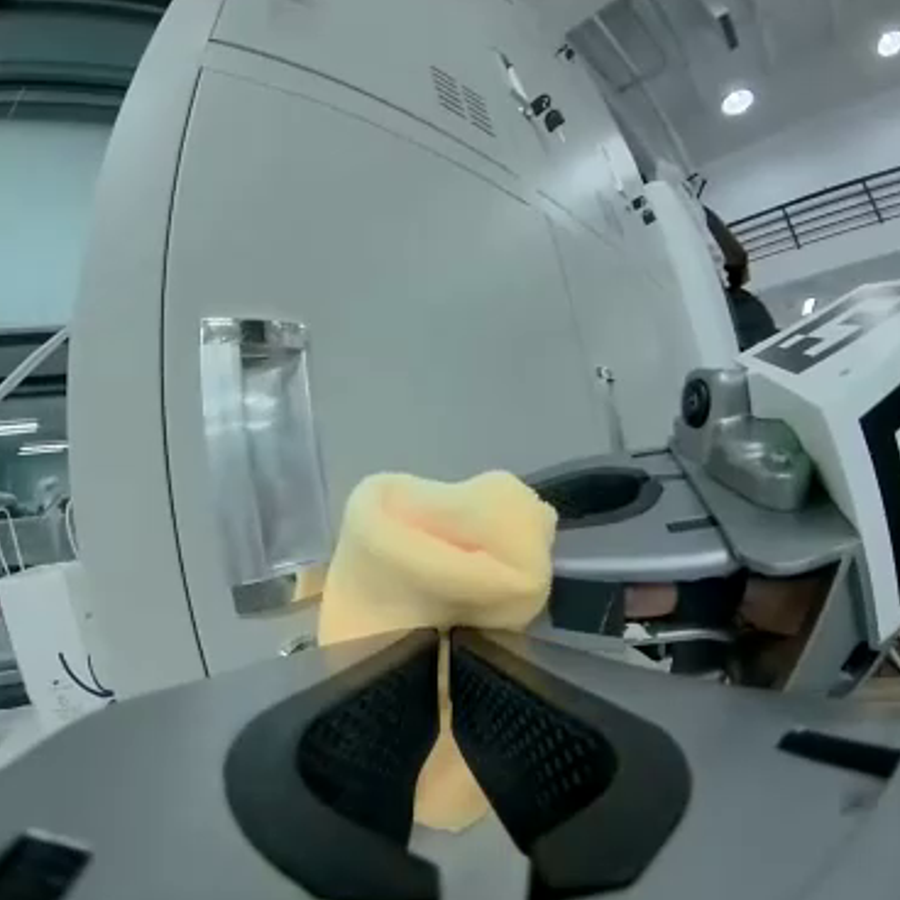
**Question:** open gripper how much for the door handle, in cm? Tell me briefly.
**Answer:** I'd say 4.2 cm.

**Question:** Measure the door handle @ column 265, row 461 to the cloth @ column 436, row 553, straight line. Report lengths in cm. Tell me briefly.
**Answer:** I get 8.4 cm.

**Question:** Guess how far the door handle is from the lens. Report lengths in cm. Tell me briefly.
**Answer:** Approximately 12.9 cm.

